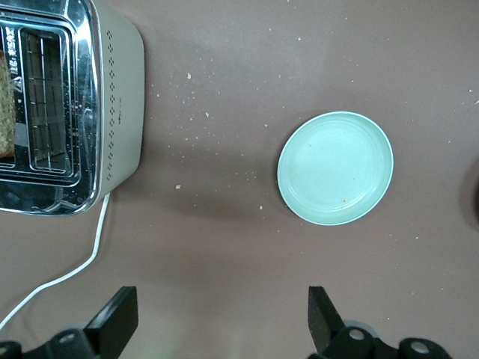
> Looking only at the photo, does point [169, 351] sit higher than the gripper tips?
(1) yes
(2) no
(2)
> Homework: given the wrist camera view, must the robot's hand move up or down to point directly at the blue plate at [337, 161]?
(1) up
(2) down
(1)
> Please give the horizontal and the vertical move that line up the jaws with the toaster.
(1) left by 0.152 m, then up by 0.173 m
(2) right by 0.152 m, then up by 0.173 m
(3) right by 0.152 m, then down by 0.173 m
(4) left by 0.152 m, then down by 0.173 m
(1)
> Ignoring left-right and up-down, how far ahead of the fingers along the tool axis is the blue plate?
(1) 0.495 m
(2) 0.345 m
(2)
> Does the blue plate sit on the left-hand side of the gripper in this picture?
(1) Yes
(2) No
(2)
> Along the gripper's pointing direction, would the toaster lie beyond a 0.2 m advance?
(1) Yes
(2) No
(2)
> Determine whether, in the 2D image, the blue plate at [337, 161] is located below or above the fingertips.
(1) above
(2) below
(1)
